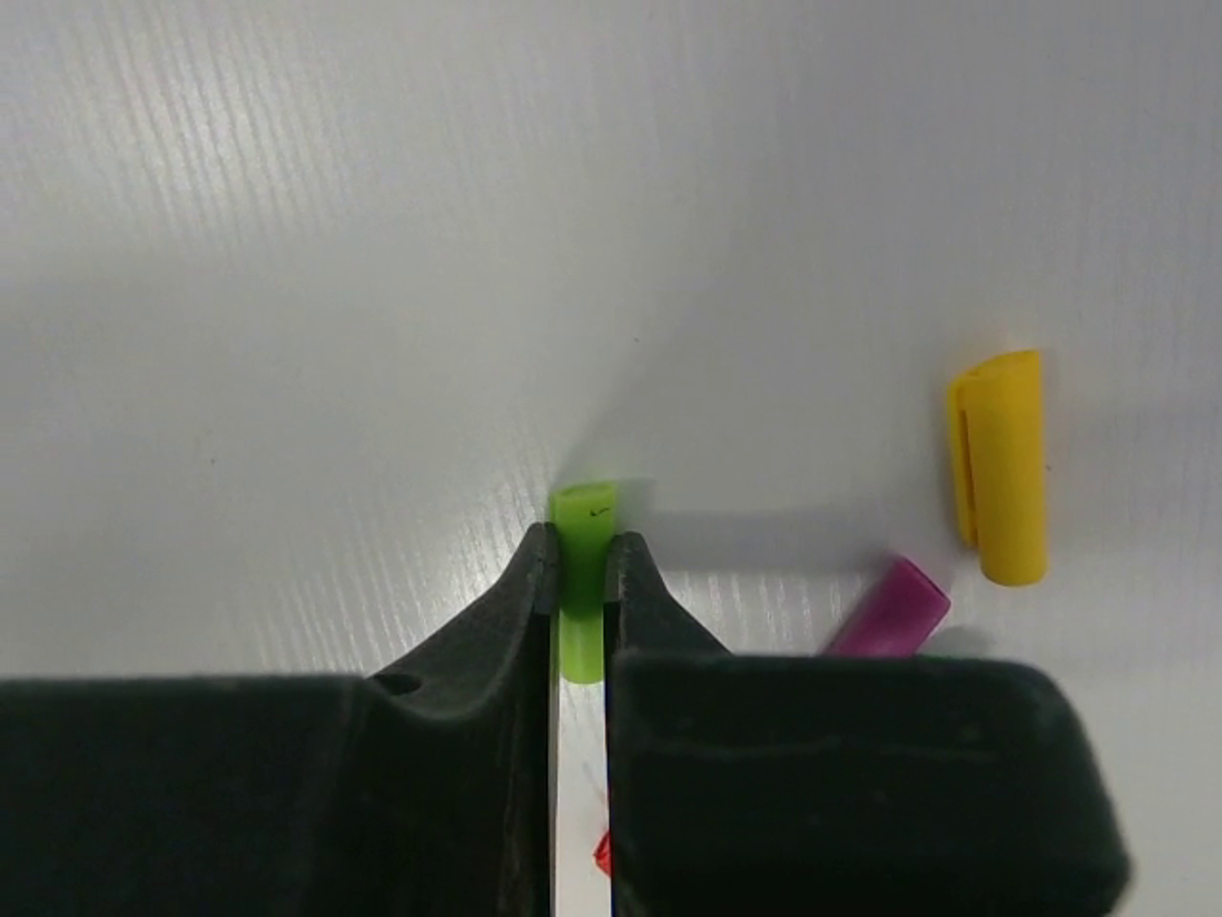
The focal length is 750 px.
Prompt: wondering how long the yellow cap at [1009, 465] is
I need it in cm.
Response: It's about 4.1 cm long.

Prompt: how far between the purple cap at [890, 612] and the yellow cap at [1009, 465]
I need it in cm.
Response: Looks like 3.4 cm.

Prompt: How far off is the purple cap at [890, 612] from whoever took this picture, in cm?
Response: Depth: 14.0 cm.

Prompt: How far does the camera sit from the green cap at [581, 512], in cm?
Response: It's roughly 14.2 cm from the lens.

